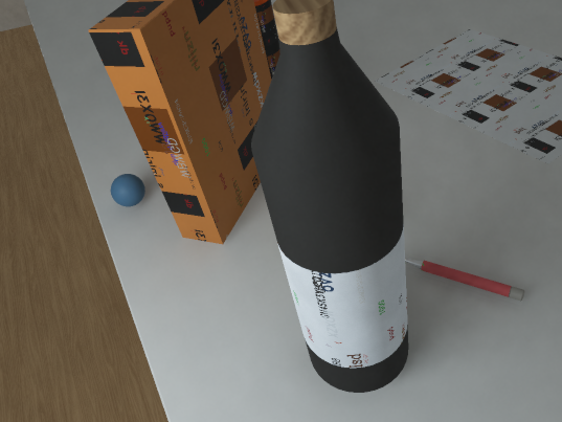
the box at (193, 86) vs the ball at (128, 190) farther - The ball.
which farther the bottle at (335, 198) or the pen at (468, 279) - The pen.
camera range to the surface at (30, 354) - 152cm.
est. distance the surface at (425, 236) to the box at (193, 86) - 28cm.
